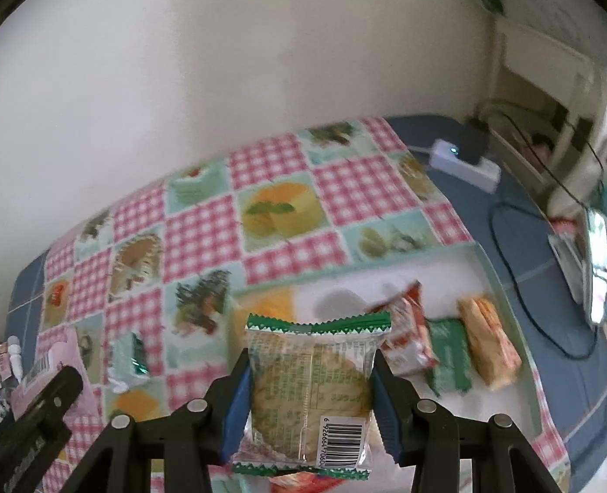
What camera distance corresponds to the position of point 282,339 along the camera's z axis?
99 millimetres

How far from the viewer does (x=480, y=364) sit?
194mm

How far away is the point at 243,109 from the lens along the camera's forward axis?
1.387ft

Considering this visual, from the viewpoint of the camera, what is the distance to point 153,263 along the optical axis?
35.9cm

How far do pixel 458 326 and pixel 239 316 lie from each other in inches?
8.58

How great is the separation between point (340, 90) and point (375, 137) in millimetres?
112

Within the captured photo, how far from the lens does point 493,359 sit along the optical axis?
0.585 feet

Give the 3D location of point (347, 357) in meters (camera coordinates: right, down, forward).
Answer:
(0.017, 0.041, 0.094)

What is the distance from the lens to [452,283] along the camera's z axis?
27.1 cm

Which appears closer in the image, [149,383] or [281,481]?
[281,481]

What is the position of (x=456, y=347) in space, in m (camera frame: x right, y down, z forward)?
(0.142, 0.090, 0.207)

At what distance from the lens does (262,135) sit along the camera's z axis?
46.7cm

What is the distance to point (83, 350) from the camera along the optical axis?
29.4 cm

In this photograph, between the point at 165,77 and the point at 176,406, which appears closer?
the point at 176,406

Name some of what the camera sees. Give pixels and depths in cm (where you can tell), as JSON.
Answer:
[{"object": "white power strip", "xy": [463, 167], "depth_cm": 35.3}, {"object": "orange packet", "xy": [489, 343], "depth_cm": 19.0}, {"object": "red packet", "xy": [408, 333], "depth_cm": 21.0}, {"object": "white tray", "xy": [391, 273], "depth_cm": 28.9}, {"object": "pink packet", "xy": [37, 369]}, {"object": "clear green-edged cookie packet", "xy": [310, 387]}]

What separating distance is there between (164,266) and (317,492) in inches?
13.46

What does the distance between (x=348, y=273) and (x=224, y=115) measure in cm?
35.2

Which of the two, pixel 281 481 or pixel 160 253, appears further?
pixel 160 253
